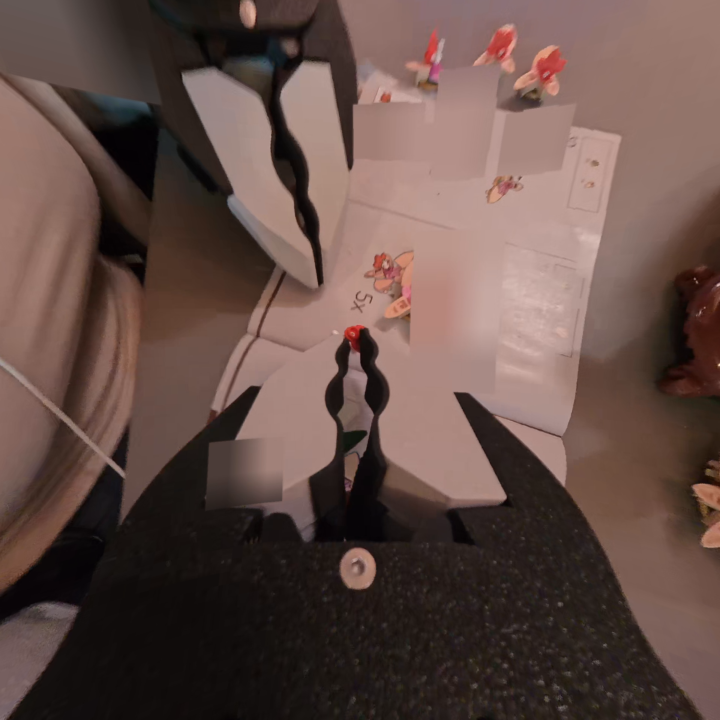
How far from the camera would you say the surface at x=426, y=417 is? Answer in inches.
3.3 inches
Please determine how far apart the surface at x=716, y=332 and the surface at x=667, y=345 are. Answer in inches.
1.0 inches
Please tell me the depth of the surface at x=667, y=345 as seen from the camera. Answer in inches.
6.4 inches
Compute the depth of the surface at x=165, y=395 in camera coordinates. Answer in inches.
6.6 inches
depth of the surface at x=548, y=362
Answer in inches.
6.4 inches
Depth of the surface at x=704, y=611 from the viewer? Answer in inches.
5.2 inches
